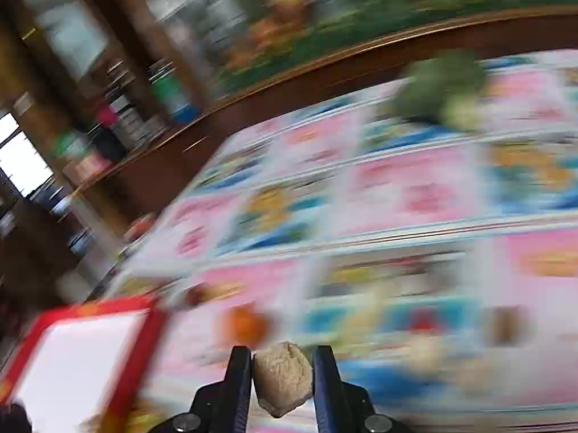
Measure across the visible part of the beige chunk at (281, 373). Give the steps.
Real size ≈ 2.4 cm
Endpoints: (273, 344), (292, 411)
Size in the image = sqrt((292 - 273)^2 + (411 - 344)^2) = 70 px
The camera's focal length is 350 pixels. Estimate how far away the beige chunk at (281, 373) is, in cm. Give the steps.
Distance from the camera = focal length * real size / size in the image = 350 * 2.4 / 70 = 12.0 cm
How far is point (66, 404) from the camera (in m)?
0.305
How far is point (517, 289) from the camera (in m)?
0.184
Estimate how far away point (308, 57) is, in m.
1.147
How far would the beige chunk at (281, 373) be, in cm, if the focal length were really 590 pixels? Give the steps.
Distance from the camera = focal length * real size / size in the image = 590 * 2.4 / 70 = 20.2 cm
